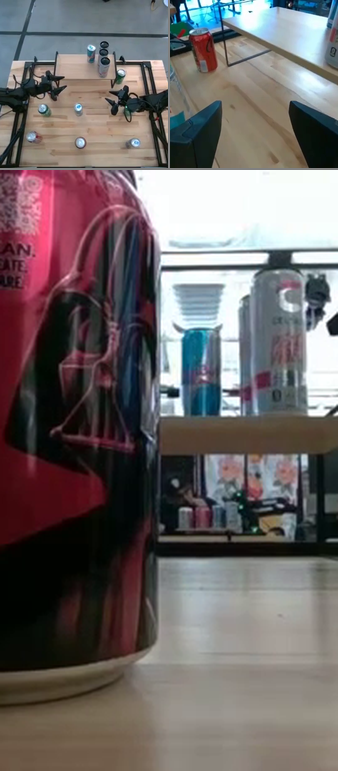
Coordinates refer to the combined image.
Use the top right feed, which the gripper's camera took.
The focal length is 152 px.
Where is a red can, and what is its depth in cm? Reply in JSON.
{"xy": [202, 48], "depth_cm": 41.7}
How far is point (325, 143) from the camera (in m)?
0.07
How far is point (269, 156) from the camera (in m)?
0.25
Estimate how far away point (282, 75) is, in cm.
43.5
